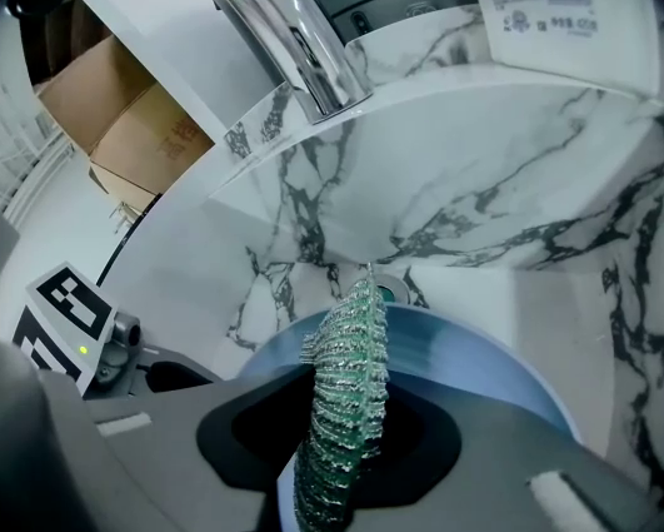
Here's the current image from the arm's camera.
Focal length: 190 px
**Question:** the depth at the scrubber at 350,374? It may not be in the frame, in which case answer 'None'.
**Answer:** around 2.9 in

